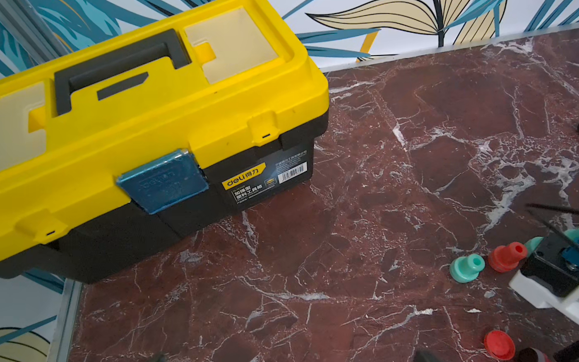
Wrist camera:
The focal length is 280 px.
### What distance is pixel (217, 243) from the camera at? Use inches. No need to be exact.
14 in.

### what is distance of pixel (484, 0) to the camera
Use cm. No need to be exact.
51 cm.

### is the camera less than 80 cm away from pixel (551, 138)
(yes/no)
Yes.

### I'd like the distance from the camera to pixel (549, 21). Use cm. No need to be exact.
56 cm.

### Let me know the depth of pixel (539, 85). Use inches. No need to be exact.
18 in.

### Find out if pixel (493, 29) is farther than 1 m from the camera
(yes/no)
No.

